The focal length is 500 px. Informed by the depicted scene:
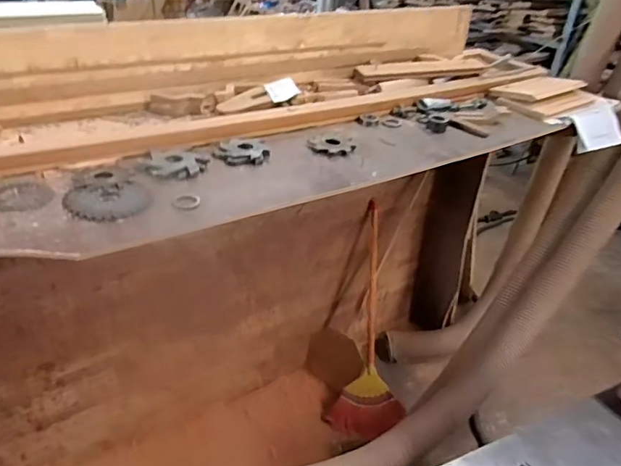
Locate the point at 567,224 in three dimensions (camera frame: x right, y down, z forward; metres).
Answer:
(1.162, -0.037, 2.358)

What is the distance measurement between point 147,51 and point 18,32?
269 mm

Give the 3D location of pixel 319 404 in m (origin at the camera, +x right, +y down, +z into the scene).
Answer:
(0.032, 0.708, 2.035)

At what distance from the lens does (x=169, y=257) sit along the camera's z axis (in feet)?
5.168

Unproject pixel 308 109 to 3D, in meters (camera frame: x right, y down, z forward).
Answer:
(-0.009, -0.321, 1.314)

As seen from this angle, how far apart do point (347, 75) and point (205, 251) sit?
28.43 inches

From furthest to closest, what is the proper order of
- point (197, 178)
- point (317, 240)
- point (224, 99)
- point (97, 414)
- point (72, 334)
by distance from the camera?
point (317, 240), point (97, 414), point (72, 334), point (224, 99), point (197, 178)

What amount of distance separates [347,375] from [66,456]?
3.568 ft

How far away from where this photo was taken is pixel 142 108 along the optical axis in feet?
3.930

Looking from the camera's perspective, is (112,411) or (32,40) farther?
(112,411)

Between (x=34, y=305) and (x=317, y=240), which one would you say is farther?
(x=317, y=240)

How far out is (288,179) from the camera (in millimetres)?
1000

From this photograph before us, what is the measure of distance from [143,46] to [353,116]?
0.550 metres

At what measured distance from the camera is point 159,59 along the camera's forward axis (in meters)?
1.178

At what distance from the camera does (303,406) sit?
2.024 meters

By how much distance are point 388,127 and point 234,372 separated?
1.113 metres

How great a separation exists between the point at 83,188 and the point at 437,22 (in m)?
1.435

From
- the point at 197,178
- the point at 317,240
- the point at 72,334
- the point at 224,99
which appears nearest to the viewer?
the point at 197,178

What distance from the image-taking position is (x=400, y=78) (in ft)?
5.017

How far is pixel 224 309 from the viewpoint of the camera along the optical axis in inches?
71.19

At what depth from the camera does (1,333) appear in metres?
1.331

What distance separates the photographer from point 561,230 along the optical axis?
2.350 metres
